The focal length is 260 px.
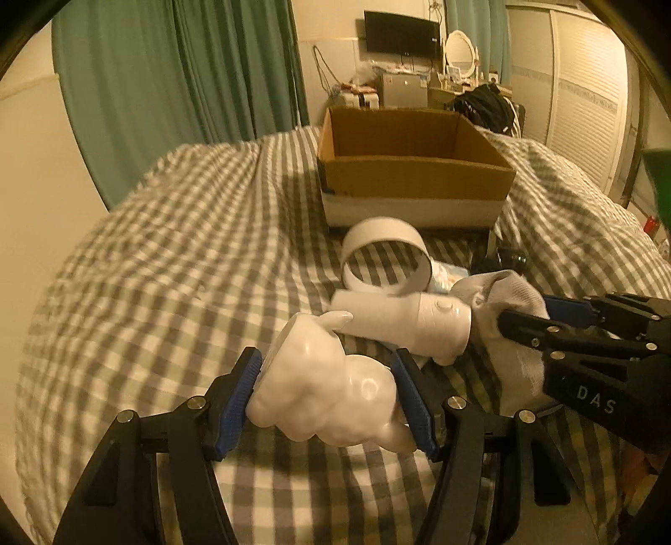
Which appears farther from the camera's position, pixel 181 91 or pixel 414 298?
pixel 181 91

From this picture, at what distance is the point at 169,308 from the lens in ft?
0.529

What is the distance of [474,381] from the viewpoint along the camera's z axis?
0.526 feet

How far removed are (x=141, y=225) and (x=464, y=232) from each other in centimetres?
35.4

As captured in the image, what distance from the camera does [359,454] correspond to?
0.434 ft

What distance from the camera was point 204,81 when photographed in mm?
1433

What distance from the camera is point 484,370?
0.161 m

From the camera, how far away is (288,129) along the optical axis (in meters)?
1.998

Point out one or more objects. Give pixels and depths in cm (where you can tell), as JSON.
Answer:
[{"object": "monitor", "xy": [402, 35]}, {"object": "bed", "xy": [167, 234], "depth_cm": 21.4}, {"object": "glossy white figurine", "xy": [327, 390], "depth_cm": 7.6}, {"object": "open cardboard box", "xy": [413, 167], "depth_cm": 20.6}]

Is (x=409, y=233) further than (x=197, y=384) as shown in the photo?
Yes

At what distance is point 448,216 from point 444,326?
0.163 metres

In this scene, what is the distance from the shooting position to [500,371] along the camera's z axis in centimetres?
12.3

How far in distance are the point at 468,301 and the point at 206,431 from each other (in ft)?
0.504

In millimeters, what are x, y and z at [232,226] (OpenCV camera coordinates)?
(-107, -70, 277)

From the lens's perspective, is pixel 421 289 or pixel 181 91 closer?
pixel 421 289

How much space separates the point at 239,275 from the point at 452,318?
0.162m

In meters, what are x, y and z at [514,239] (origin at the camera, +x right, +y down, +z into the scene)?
(0.215, -0.054, 0.233)

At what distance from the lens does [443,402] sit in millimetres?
71
